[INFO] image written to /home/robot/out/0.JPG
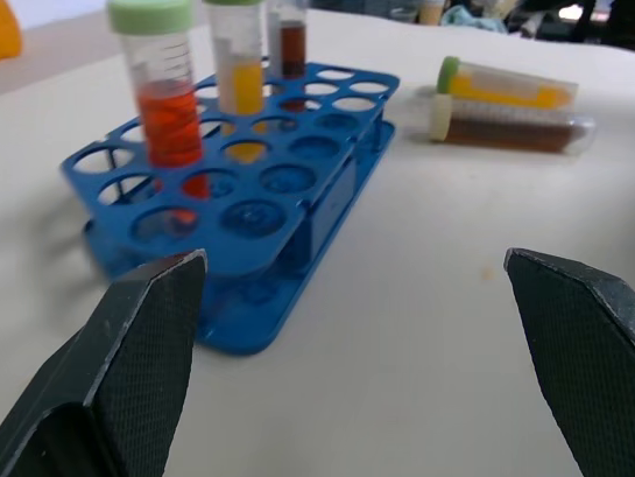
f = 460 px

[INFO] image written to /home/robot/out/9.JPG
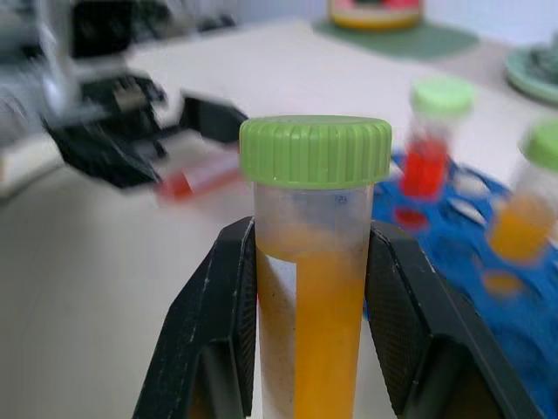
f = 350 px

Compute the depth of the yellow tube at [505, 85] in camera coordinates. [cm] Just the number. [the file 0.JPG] 39.9
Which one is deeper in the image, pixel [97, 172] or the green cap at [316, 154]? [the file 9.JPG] pixel [97, 172]
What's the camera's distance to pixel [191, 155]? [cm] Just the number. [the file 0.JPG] 22.8
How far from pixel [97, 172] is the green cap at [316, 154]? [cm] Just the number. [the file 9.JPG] 13.6
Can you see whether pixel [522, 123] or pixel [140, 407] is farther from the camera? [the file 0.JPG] pixel [522, 123]
